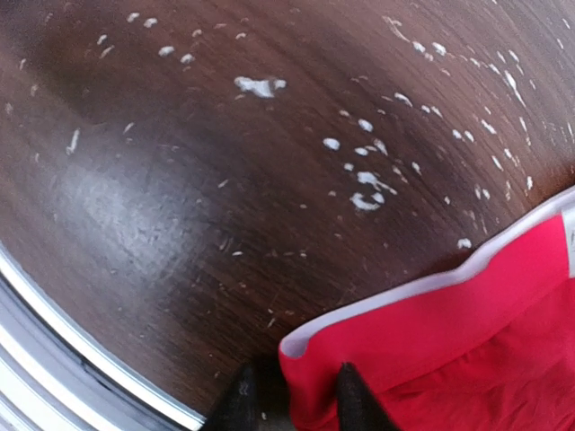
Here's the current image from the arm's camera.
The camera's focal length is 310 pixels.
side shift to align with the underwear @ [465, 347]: Right 6.5 centimetres
